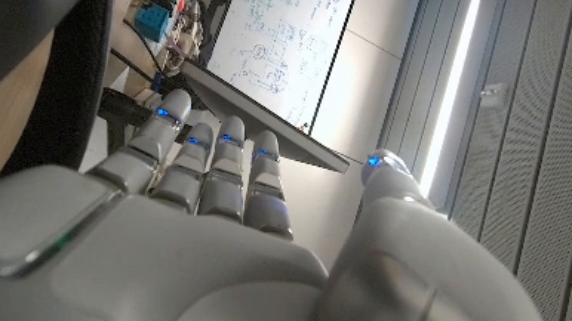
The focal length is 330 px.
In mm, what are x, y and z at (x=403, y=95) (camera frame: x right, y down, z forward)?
(924, -477, 2538)

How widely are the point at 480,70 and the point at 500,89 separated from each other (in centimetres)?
22.2

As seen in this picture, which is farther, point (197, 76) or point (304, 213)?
point (304, 213)

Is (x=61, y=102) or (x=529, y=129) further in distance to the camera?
(x=529, y=129)

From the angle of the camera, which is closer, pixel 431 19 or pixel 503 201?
pixel 503 201

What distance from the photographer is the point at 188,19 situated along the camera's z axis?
152.6 centimetres

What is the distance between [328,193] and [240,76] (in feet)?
3.434

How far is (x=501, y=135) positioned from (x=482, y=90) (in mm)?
328

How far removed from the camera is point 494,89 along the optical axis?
1.801m

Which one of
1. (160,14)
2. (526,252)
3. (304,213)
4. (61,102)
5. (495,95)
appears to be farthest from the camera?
(304,213)

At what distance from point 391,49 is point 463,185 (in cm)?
129.3

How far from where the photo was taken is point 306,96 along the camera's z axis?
85.95 inches

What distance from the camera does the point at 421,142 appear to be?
2.200 meters

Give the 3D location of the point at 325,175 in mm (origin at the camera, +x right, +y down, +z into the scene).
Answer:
(299, 97, 2495)

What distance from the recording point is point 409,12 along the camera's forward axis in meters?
2.699

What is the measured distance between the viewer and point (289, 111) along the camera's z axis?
7.044 ft

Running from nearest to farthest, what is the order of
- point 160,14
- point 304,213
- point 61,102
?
1. point 61,102
2. point 160,14
3. point 304,213

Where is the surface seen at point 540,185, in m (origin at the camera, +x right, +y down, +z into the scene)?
(1.101, 0.097, 1.429)

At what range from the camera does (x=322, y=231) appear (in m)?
2.492

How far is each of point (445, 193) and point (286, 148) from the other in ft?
5.067

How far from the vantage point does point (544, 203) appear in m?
1.393

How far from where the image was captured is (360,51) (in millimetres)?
2567

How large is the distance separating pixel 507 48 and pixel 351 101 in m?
1.055
